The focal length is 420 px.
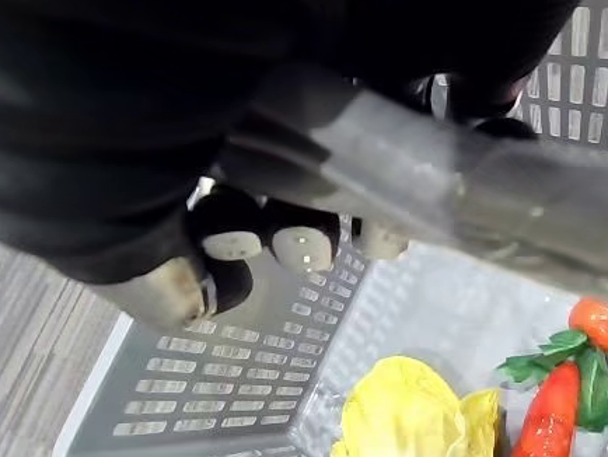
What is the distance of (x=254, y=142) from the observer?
3.05 inches

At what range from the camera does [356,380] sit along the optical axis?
0.34 meters

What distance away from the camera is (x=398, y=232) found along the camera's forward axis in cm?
8.3

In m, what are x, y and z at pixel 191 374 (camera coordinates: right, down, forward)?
(-0.069, 0.090, 0.254)

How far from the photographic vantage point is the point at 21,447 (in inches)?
34.01

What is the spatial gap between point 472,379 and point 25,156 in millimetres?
312

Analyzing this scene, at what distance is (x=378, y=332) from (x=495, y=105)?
26.5 cm

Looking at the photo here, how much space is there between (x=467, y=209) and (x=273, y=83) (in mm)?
37

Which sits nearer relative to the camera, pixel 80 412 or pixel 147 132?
pixel 147 132

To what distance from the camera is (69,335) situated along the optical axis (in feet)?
3.21

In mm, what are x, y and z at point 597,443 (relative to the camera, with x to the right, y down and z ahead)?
(178, 130, 243)

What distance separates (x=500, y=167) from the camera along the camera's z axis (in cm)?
6.8

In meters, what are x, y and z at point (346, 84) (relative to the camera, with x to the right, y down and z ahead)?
(0.007, -0.024, 0.075)

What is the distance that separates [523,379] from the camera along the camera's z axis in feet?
0.89

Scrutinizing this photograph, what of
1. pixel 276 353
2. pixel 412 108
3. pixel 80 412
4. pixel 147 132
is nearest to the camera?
pixel 147 132

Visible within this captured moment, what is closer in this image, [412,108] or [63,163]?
[63,163]

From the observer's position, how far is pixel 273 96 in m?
0.07

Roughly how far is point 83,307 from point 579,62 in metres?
1.07

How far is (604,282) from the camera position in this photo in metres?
0.07

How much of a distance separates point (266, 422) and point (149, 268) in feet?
0.88

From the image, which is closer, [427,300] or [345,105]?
[345,105]

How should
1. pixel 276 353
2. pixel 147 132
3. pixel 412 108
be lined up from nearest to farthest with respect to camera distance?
1. pixel 147 132
2. pixel 412 108
3. pixel 276 353
